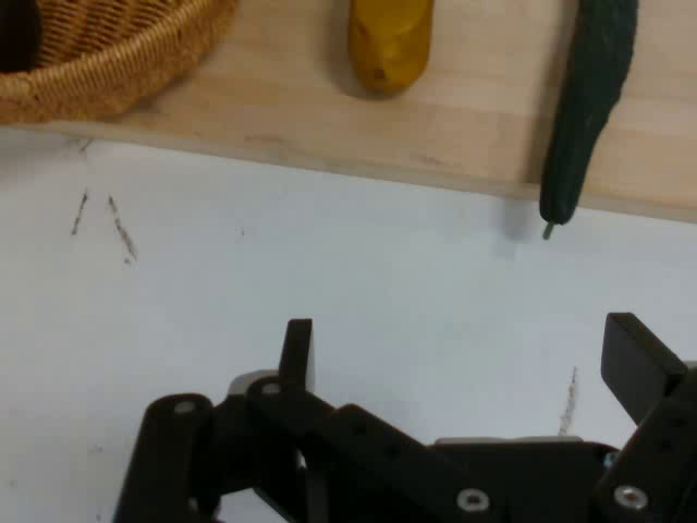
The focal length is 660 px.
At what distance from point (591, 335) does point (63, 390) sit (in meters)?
0.28

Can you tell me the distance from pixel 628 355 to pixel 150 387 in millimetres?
253

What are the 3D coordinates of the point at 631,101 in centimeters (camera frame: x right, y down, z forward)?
(16.6, -9.4, 39.1)

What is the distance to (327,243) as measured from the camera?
0.37 meters

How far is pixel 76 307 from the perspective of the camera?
1.176ft

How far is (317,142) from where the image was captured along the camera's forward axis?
15.20 inches

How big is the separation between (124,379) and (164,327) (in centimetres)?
3.3

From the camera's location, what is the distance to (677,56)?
401 mm

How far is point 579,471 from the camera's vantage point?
0.359 feet

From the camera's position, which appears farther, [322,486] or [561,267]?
[561,267]

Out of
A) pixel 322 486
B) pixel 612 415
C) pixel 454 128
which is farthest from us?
pixel 454 128

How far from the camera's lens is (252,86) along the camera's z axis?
399mm

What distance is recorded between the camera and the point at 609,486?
0.10 m

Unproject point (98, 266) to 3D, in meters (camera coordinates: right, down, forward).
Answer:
(-0.139, 0.003, 0.367)

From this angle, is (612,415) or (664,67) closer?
(612,415)

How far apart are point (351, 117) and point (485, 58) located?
93mm

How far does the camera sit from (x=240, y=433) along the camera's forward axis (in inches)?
5.22

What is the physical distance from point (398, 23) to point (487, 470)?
29.2cm

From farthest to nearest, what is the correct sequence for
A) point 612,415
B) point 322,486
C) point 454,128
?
1. point 454,128
2. point 612,415
3. point 322,486

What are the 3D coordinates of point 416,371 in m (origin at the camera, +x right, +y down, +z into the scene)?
(0.036, 0.058, 0.348)

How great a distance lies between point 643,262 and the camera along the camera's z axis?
1.220 feet

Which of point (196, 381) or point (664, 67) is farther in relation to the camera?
point (664, 67)

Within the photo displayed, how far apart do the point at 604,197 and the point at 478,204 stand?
0.231 feet
